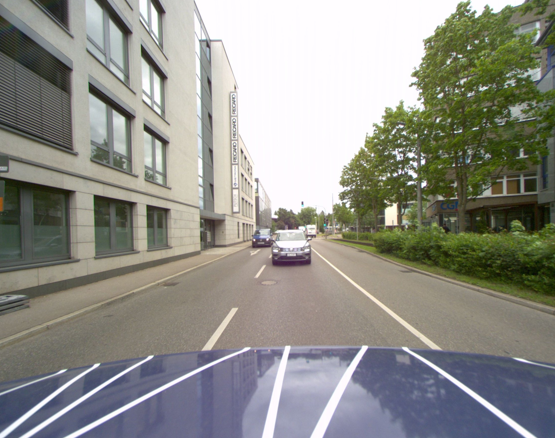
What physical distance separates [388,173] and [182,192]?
77.0 ft

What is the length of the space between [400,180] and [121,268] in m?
22.1

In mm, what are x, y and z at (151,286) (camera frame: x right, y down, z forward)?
(-4056, 2183, 7476)

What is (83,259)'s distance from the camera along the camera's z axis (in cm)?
709

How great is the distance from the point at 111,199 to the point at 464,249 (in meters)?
11.8

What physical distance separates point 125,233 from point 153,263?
1.90 metres

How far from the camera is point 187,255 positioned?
14.0 metres

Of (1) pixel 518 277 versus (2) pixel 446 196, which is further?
(2) pixel 446 196

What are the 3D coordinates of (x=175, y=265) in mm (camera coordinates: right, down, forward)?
(-5178, 2390, 11774)

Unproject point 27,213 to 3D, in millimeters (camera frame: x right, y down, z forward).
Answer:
(-6084, -114, 5903)

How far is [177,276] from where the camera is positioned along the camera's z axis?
8995mm

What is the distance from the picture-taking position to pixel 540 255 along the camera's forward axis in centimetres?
436

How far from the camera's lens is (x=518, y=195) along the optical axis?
65.5ft

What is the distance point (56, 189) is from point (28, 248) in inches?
63.7

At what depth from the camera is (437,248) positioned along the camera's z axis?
316 inches

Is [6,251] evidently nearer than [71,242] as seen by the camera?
Yes

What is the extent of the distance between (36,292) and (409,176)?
23.1m

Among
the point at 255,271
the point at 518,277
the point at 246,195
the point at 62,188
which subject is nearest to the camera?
the point at 518,277

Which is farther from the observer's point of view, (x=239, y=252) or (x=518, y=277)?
(x=239, y=252)

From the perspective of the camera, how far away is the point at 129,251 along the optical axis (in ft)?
30.7

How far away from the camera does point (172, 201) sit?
1258cm

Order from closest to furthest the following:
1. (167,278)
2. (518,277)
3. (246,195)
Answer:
(518,277), (167,278), (246,195)

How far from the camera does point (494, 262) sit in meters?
5.74
